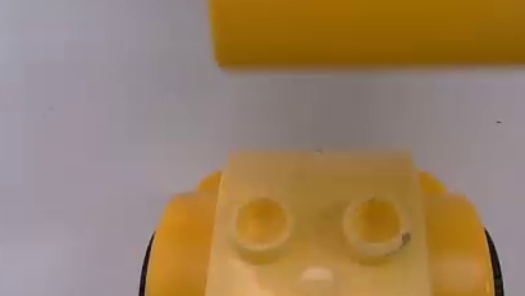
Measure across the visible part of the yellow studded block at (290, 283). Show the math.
Actual size ≈ 3.2 cm
Edge pixels: (206, 283), (429, 283)
Size in the image = 429 − 206 = 223 px
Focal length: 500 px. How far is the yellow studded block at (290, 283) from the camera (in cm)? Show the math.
Depth = focal length × actual size ÷ size in the image = 500 × 3.2 ÷ 223 = 7.2 cm
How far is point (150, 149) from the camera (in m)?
0.13
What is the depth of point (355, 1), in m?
0.05
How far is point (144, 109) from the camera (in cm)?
14.0
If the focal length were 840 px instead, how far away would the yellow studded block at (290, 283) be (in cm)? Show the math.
Depth = focal length × actual size ÷ size in the image = 840 × 3.2 ÷ 223 = 12.1 cm
